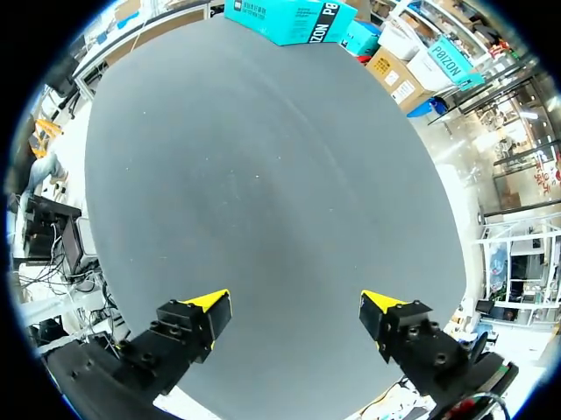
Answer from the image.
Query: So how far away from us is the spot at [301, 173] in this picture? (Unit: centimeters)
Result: 25.3 cm
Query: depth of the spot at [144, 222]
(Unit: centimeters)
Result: 19.3 cm
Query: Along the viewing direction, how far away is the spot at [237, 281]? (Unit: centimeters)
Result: 21.7 cm
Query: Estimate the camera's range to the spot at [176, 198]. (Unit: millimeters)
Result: 209 mm
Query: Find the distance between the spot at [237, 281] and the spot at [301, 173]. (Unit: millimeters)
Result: 168 mm
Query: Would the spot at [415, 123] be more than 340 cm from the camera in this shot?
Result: no
